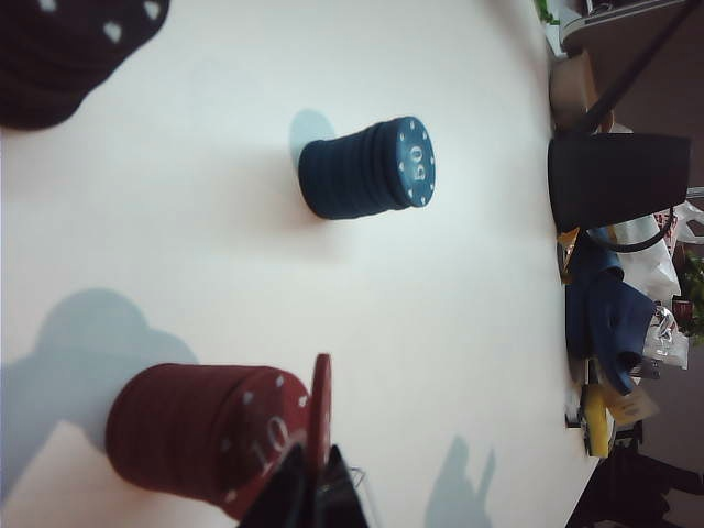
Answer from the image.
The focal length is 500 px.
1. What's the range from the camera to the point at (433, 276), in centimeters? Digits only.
36.2
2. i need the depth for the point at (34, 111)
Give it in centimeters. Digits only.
12.8
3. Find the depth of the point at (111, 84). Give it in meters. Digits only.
0.157
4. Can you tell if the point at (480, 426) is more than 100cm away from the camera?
No.
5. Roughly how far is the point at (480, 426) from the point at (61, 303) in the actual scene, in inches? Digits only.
14.4
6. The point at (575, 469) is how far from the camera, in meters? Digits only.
0.784
